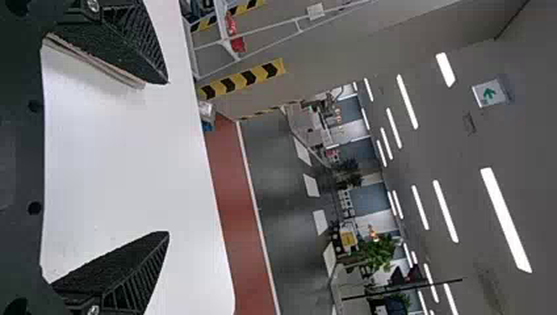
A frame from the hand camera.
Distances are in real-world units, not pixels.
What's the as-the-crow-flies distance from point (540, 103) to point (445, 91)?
Around 1.89 metres
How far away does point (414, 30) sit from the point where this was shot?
Around 2.23 metres
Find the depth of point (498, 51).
Around 2.68 metres
